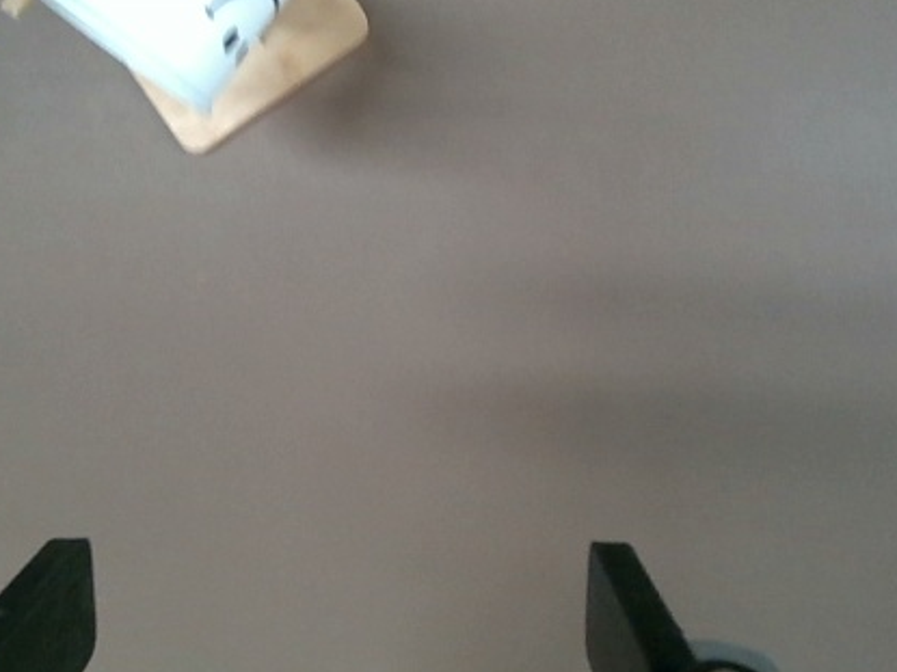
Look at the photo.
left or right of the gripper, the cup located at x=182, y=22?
left
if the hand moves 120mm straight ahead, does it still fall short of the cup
yes
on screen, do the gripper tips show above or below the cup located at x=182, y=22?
below
